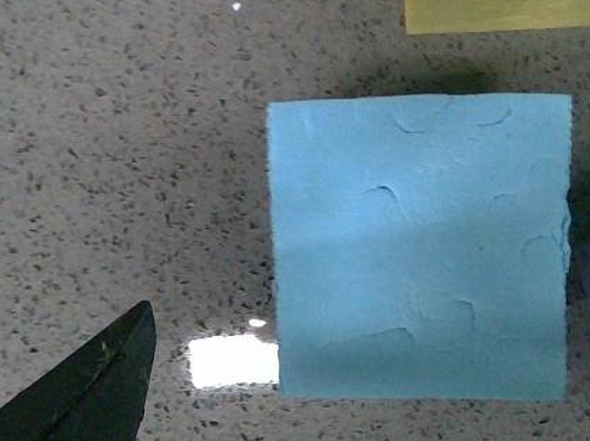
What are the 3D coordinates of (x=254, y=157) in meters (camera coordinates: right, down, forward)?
(-0.012, -0.019, 0.167)

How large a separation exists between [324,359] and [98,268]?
0.097 metres

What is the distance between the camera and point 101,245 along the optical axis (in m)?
0.178

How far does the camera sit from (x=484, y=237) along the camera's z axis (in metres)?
0.103

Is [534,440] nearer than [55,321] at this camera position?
Yes

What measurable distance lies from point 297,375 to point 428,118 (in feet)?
0.184

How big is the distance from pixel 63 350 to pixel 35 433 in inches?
4.78

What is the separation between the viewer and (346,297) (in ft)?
0.356

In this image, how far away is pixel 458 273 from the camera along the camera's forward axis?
0.341 ft

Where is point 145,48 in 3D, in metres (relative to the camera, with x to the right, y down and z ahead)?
(-0.046, -0.053, 0.171)

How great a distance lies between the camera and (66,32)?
17.6 centimetres

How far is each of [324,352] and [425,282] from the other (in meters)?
0.024

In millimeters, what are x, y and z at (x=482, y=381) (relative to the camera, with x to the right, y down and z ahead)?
(36, 30, 105)

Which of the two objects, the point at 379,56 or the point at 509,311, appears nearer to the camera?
the point at 509,311

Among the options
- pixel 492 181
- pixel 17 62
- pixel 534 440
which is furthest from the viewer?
pixel 17 62

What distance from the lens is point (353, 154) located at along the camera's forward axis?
0.347ft

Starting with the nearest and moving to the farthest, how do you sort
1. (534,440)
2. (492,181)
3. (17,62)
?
(492,181) → (534,440) → (17,62)

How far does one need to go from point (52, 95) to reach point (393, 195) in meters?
0.124

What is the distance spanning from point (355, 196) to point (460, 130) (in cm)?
2.3

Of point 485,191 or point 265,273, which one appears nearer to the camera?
point 485,191

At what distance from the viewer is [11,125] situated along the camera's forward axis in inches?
7.12

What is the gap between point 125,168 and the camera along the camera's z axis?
17.5 cm

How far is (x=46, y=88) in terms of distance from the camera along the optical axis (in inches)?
7.01
